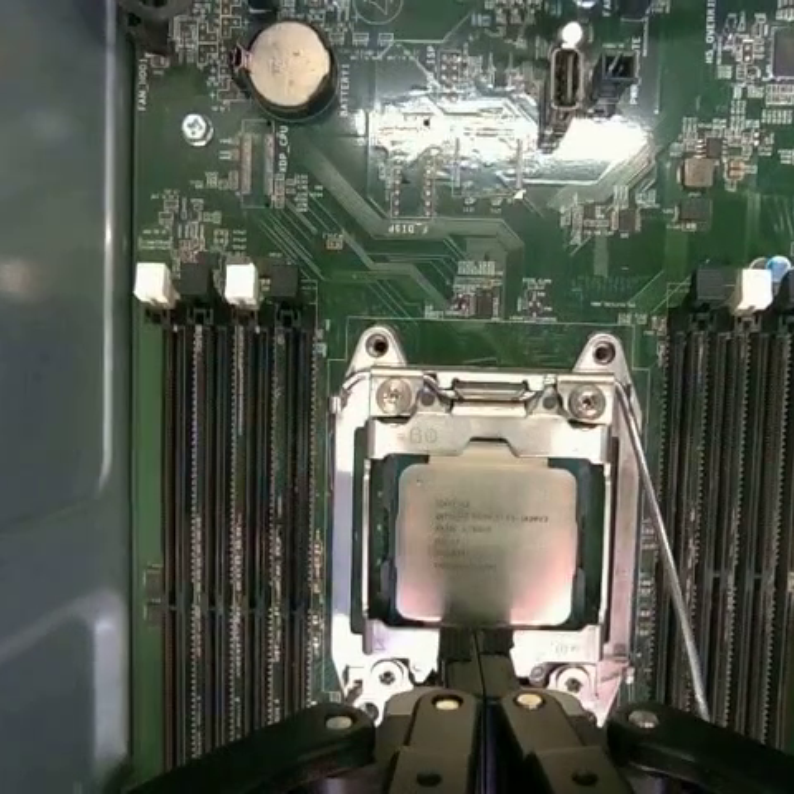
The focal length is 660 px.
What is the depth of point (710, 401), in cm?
16.0
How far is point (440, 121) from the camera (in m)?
0.160
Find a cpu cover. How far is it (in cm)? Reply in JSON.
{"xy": [485, 434], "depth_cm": 15.7}
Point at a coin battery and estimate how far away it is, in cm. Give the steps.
Position in the image: (286, 66)
Edges: (254, 31), (326, 108)
Size in pixels = sqrt((326 - 254)^2 + (108 - 31)^2) = 105 px
Physical size: about 2.4 cm
Depth = focal length * physical size / size in pixels = 660 * 2.4 / 105 = 15.1 cm
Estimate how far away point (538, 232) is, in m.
0.161
